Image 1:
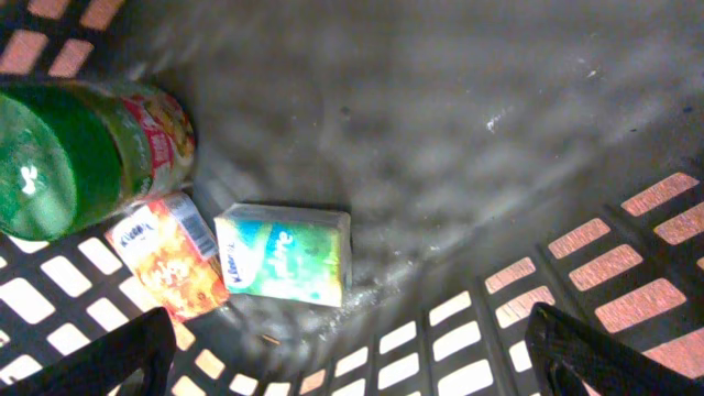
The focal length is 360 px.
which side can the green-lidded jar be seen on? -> left
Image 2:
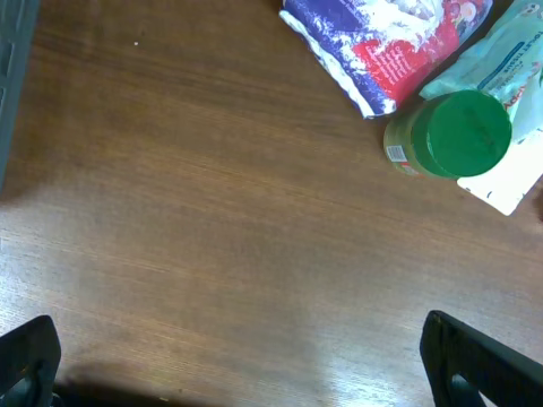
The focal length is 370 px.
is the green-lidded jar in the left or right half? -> right
